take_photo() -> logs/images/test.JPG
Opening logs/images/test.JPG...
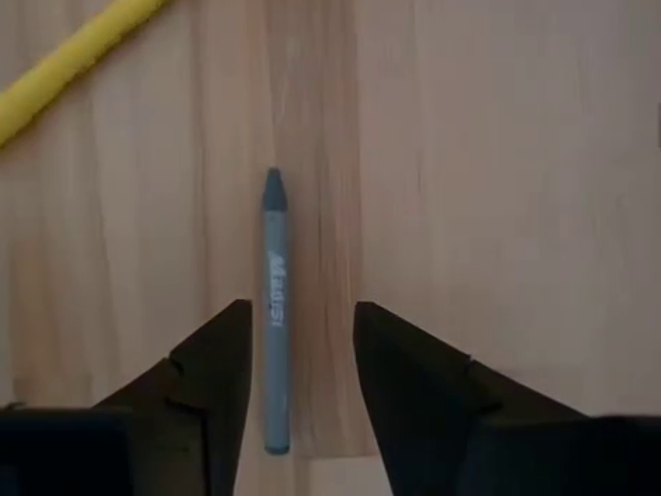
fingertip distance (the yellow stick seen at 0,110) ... 11.6cm
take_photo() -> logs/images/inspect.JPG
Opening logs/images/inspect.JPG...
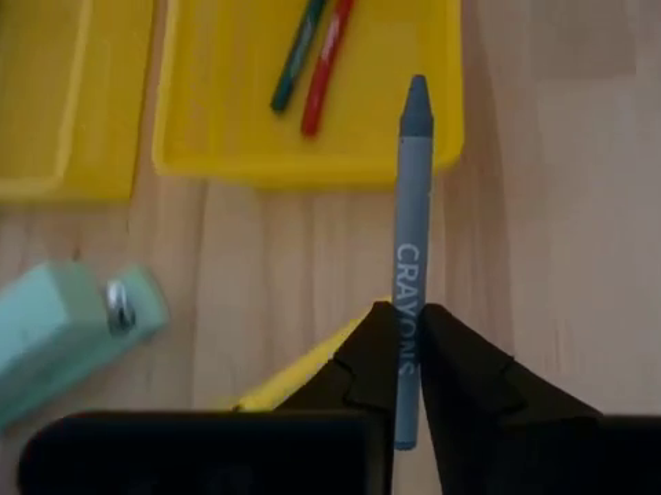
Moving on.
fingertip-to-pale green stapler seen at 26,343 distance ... 14.7cm
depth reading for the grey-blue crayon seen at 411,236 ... 10.2cm
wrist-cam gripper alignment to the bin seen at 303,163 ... left: 3.5cm; up: 3.1cm
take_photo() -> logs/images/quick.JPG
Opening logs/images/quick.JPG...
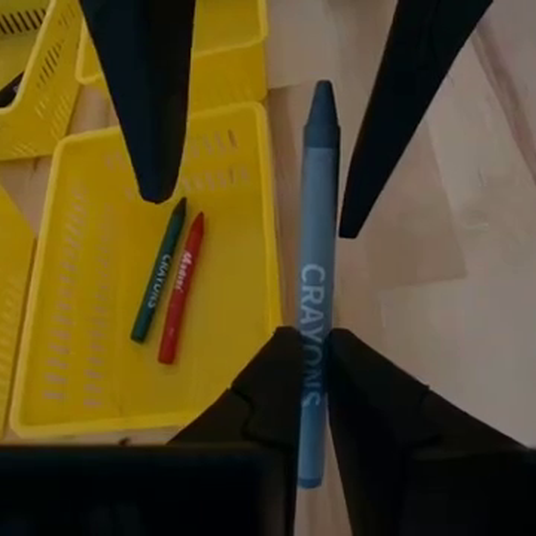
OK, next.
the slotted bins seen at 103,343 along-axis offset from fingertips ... 12.7cm
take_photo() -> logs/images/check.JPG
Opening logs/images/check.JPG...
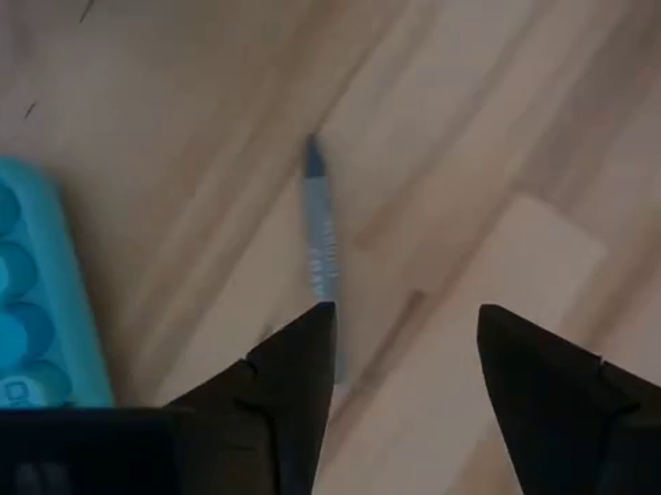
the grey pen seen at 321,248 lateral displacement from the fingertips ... left: 2.9cm
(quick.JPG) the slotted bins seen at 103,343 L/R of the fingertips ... left
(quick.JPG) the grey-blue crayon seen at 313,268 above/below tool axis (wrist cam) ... up: 2.1cm
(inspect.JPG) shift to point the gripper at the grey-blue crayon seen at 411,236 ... left: 0.2cm; up: 2.4cm
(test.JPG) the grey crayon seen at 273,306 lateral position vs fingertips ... left: 0.9cm
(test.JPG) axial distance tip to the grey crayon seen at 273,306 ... 3.2cm
